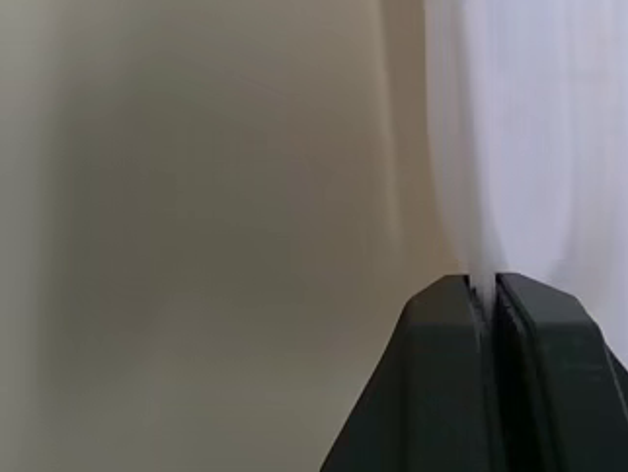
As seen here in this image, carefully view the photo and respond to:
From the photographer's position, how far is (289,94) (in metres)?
0.115

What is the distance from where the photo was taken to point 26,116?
0.099m

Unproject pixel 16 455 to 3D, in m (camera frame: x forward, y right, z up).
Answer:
(0.091, -0.033, -0.025)

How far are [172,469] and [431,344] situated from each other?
0.042 m

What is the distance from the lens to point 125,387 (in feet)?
0.320

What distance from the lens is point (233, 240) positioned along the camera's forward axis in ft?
0.351

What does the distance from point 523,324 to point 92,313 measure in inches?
2.08

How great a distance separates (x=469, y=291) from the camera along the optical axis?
89 millimetres

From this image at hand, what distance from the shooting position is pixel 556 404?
6.5 centimetres

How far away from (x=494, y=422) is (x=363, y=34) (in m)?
0.077

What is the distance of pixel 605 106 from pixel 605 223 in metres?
0.023

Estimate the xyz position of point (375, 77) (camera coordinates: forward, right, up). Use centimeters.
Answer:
(12.3, 1.0, 2.5)

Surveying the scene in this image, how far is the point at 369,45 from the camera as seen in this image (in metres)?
0.123

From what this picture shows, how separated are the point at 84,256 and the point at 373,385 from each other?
45 mm

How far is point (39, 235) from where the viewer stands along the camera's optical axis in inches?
3.82

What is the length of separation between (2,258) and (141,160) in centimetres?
2.1

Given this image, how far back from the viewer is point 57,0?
0.103 m

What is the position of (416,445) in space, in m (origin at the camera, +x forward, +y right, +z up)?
(0.062, 0.008, -0.017)
